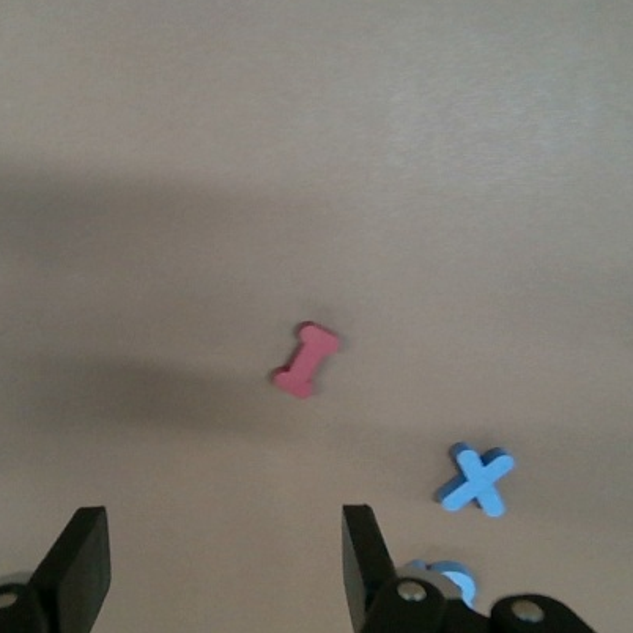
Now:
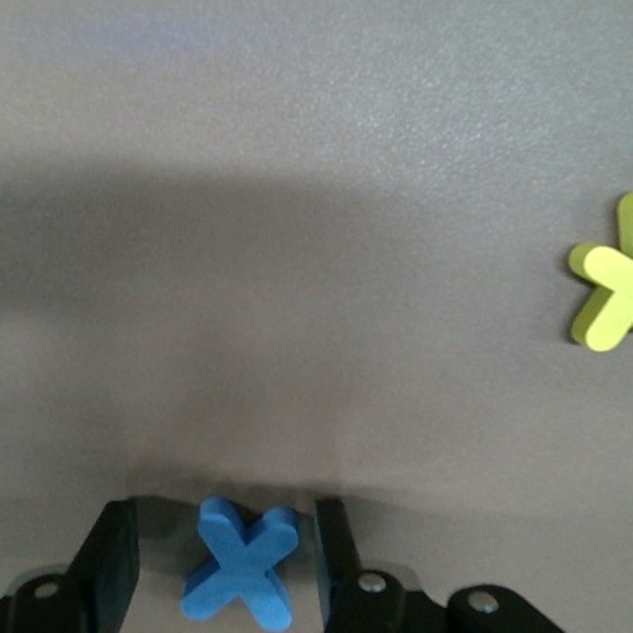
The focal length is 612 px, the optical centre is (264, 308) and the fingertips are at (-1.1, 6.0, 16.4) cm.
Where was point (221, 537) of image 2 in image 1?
[470, 462]
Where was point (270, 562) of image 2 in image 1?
[495, 477]
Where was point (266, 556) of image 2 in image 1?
[494, 474]
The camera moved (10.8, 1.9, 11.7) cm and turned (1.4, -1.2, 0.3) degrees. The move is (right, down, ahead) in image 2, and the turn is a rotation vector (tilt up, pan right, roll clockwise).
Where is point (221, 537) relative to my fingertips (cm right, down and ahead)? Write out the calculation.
Match in image 1: (470, 462)
Lens distortion: small
With the camera's turn undone = (470, 462) rotated by (-1.4, 1.2, -0.3) degrees = (487, 478)
Shift in x = 487 - 221 = 266 px
Pixels from centre = 487 - 264 = 223 px
Depth = (focal length * move right - pixels from centre * move ahead) / shift = (612 * 10.8 - 223 * 11.7) / 266 = (6609.6 - 2609.1) / 266 = 4000.5 / 266 = 15.0 cm
Right of the camera = (x - centre x) * depth / focal length = (221 - 264) * 15.0 / 612 = -1.1 cm
Down from the camera = (y - centre y) * depth / focal length = (537 - 308) * 15.0 / 612 = 5.6 cm
Offset = (right, down, depth) - fingertips = (-1.1, 5.6, 15.0) - (-1.1, 6.0, 16.4) = (0.0, -0.4, -1.4) cm
Between the fingers? yes
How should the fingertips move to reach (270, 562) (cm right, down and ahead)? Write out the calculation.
Match in image 1: (495, 477)
Lens distortion: small
With the camera's turn undone = (495, 477) rotated by (-1.4, 1.2, -0.3) degrees = (512, 493)
Shift in x = 512 - 270 = 242 px
Pixels from centre = 512 - 264 = 248 px
Depth = (focal length * move right - pixels from centre * move ahead) / shift = (612 * 10.8 - 248 * 11.7) / 242 = (6609.6 - 2901.6) / 242 = 3708 / 242 = 15.3 cm
Right of the camera = (x - centre x) * depth / focal length = (270 - 264) * 15.3 / 612 = 0.2 cm
Down from the camera = (y - centre y) * depth / focal length = (562 - 308) * 15.3 / 612 = 6.4 cm
Offset = (right, down, depth) - fingertips = (0.2, 6.4, 15.3) - (-1.1, 6.0, 16.4) = (1.3, 0.4, -1.1) cm
Between the fingers? yes
